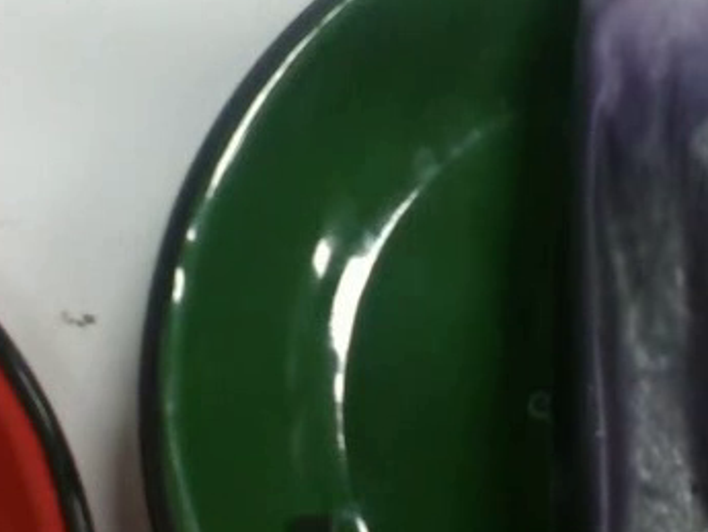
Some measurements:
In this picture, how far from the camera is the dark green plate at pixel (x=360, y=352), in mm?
251 millimeters

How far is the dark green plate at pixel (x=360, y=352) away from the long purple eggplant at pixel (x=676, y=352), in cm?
6.8 centimeters

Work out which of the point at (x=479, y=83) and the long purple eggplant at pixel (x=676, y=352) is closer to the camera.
The long purple eggplant at pixel (x=676, y=352)

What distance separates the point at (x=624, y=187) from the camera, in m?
0.225 meters

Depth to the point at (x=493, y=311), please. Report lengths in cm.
25.5 centimeters

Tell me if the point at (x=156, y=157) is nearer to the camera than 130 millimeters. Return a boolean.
False

